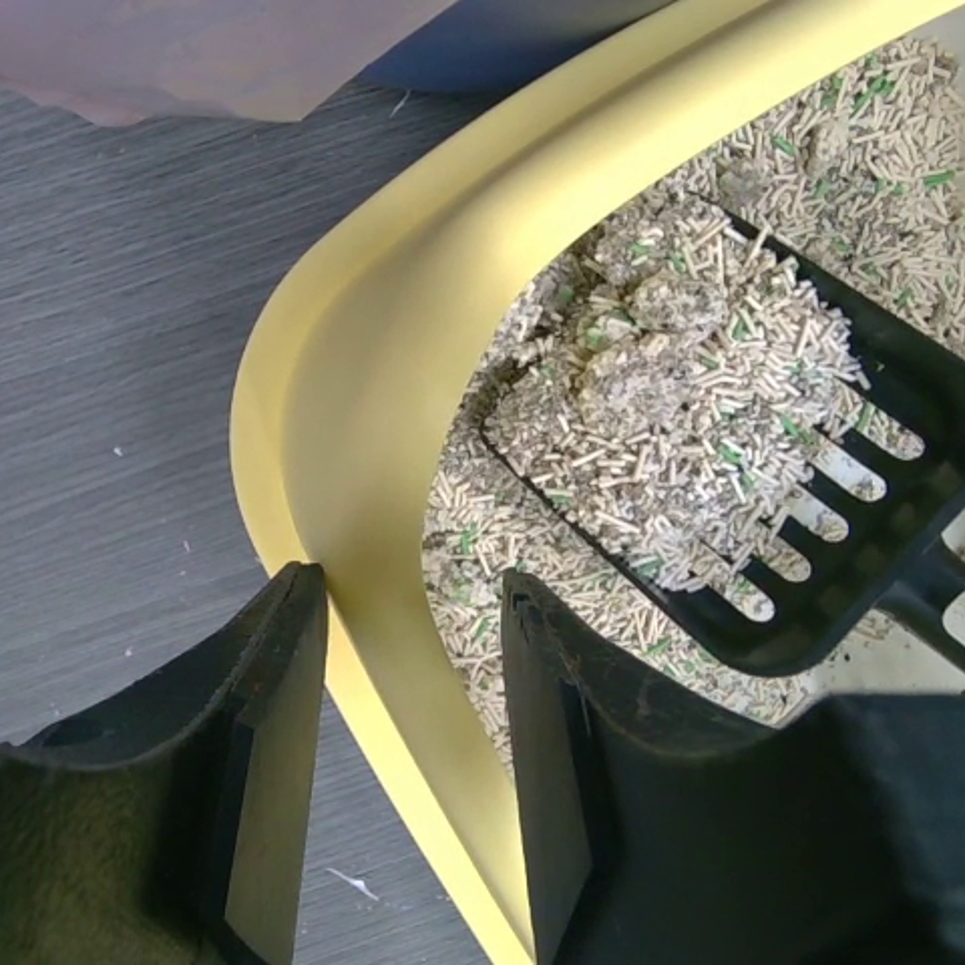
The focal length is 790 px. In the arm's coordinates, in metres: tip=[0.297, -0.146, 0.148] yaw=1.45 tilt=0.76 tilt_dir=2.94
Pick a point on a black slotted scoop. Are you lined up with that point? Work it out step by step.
Black slotted scoop: at (893, 563)
Spot straight below the gripper: (414, 583)
Gap right in the image ≈ 0.126 m
Gap up in the image ≈ -0.009 m, after correcting for the viewing angle (in raw pixels, the point is above the landing spot)
Image right, in the arm's axes = (cos(yaw), sin(yaw)) = (cos(1.45), sin(1.45)) = (0.121, 0.993)
Image up, in the arm's axes = (-sin(yaw), cos(yaw)) = (-0.993, 0.121)
Move = gap right × image right + gap up × image up = 0.126 × (0.121, 0.993) + (-0.009) × (-0.993, 0.121) = (0.024, 0.124) m
Target = tip + move = (0.297, -0.146) + (0.024, 0.124) = (0.321, -0.022) m
Distance to move = √(0.024² + 0.124²) = 0.126 m
Lined up (within 0.02 m)? 0.126 ≥ 0.02, so no
